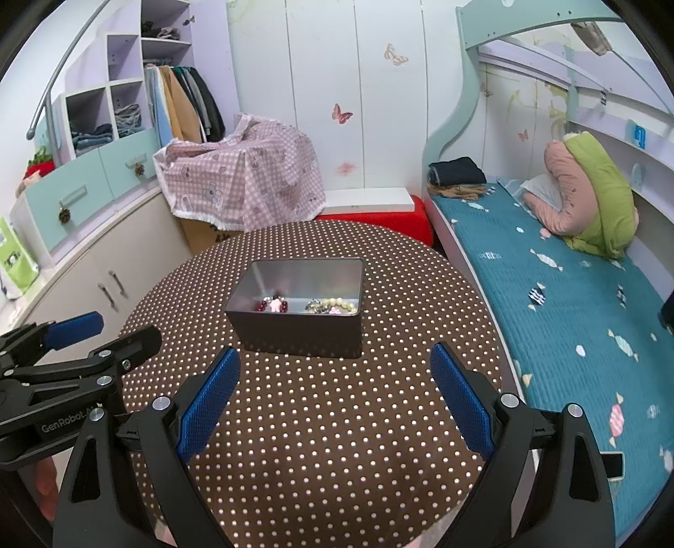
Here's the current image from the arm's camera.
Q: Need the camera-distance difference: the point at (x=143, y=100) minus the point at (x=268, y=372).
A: 502 mm
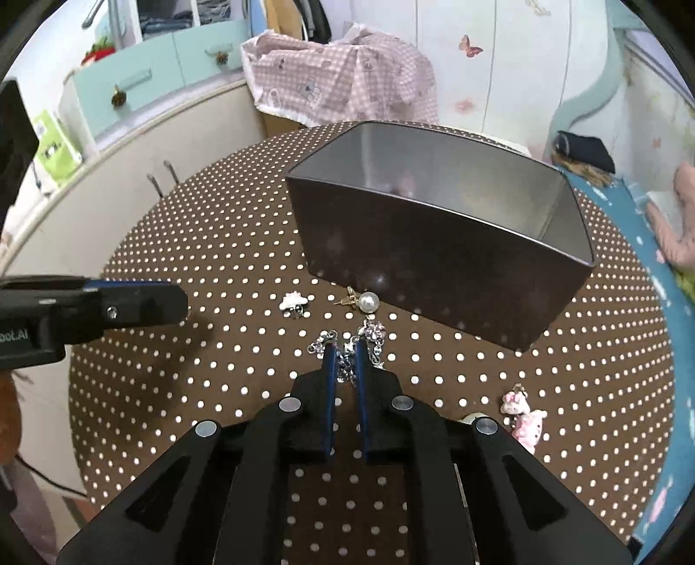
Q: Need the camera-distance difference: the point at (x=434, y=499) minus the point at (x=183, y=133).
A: -584 mm
